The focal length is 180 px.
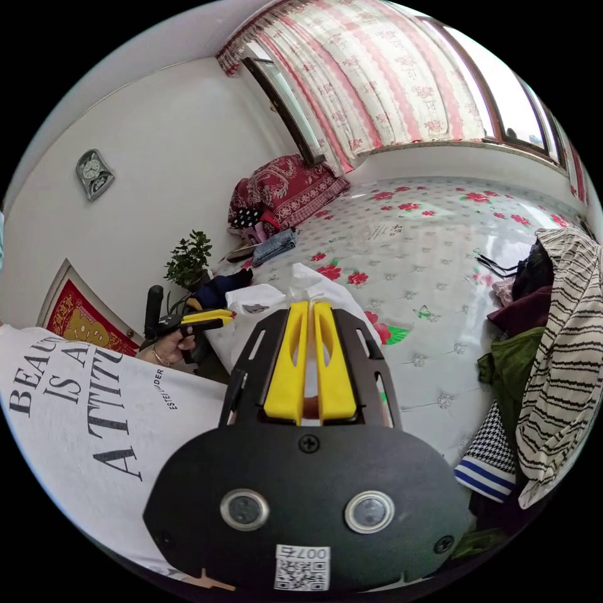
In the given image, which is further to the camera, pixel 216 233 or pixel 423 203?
pixel 216 233

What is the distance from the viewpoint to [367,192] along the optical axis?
5.375ft

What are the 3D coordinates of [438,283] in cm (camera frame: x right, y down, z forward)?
(55.1, -9.5, 58.6)

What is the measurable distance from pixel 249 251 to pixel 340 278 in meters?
1.161

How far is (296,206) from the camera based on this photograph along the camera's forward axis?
1720 mm

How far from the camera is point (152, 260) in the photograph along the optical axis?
1.501 meters

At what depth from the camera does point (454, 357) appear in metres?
0.395

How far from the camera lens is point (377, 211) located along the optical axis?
1244 mm

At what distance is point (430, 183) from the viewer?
1251 millimetres

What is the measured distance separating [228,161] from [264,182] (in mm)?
815

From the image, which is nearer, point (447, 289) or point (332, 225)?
point (447, 289)

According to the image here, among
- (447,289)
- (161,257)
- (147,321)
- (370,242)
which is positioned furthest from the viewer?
(161,257)

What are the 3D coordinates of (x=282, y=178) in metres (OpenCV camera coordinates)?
(-0.214, -1.373, 1.576)

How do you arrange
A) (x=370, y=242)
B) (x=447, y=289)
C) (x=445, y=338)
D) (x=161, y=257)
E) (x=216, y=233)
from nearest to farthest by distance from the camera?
1. (x=445, y=338)
2. (x=447, y=289)
3. (x=370, y=242)
4. (x=161, y=257)
5. (x=216, y=233)

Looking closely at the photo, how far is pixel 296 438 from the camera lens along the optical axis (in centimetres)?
4.5

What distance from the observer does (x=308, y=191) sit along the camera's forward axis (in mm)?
1773

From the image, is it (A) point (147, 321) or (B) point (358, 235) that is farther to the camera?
(B) point (358, 235)

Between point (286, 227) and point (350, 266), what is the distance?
3.620ft

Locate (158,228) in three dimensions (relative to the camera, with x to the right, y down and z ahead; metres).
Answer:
(-1.598, -0.866, 1.447)

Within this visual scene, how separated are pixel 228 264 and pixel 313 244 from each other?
1.070m

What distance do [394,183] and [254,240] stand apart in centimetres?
172.0

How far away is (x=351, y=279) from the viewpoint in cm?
83.6

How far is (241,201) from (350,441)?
229.1 centimetres
